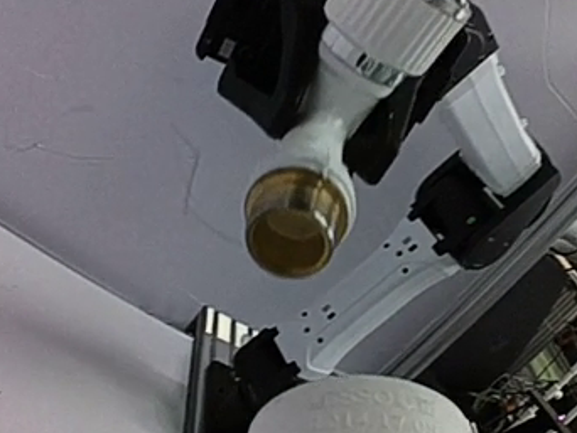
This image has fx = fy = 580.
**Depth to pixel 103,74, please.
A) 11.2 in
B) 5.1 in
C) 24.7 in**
C

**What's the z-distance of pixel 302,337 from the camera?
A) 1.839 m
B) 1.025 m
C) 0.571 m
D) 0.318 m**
C

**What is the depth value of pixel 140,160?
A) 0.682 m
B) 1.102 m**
A

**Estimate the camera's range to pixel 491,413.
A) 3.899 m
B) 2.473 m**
B

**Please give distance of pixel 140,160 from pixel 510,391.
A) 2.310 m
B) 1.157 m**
A

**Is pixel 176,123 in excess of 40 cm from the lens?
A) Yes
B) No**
A

